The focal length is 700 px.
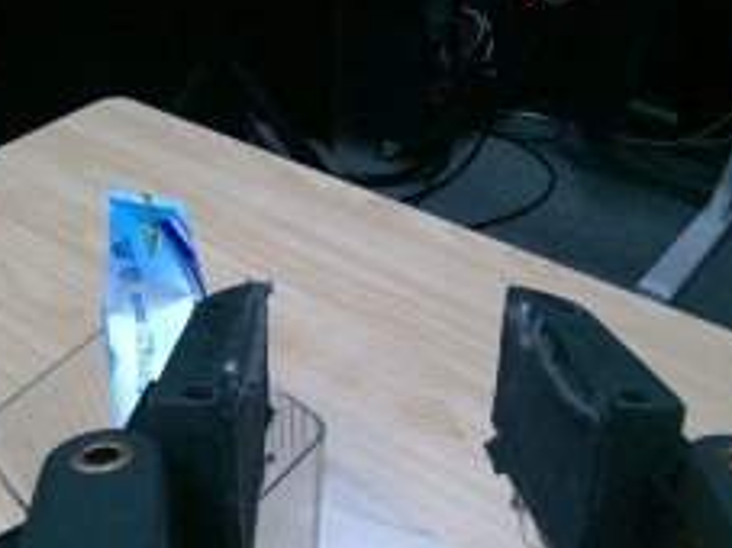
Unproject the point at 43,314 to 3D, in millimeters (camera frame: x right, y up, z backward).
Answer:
(-217, -27, -458)

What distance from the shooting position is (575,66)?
5.393 feet

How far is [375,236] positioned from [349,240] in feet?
0.064

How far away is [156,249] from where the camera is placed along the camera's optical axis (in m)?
0.259

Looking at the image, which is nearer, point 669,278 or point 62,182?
point 62,182

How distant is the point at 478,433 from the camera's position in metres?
0.389

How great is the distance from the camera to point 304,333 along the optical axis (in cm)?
44.7

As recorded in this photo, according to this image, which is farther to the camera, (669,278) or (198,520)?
(669,278)

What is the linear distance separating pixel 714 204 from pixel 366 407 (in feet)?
4.678

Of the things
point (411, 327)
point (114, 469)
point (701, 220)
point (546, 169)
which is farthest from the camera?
point (546, 169)

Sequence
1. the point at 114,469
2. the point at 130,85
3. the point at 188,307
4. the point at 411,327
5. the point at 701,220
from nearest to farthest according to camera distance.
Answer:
the point at 114,469 < the point at 188,307 < the point at 411,327 < the point at 130,85 < the point at 701,220

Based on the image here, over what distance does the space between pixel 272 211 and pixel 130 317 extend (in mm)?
294

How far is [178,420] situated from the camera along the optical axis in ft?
0.238

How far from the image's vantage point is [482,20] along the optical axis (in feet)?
5.980

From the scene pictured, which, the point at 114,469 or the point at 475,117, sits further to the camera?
the point at 475,117

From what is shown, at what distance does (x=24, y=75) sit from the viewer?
44.68 inches

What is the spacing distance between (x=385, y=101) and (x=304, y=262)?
4.170 ft

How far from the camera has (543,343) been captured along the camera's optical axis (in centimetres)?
9.3

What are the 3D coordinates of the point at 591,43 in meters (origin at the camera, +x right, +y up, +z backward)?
(0.474, 0.485, -1.541)

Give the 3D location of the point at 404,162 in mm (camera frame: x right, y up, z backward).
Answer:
(95, 280, -1812)

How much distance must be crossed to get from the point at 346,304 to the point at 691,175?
159.0 centimetres

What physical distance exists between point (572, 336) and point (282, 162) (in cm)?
53.7

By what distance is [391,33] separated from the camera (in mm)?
1592
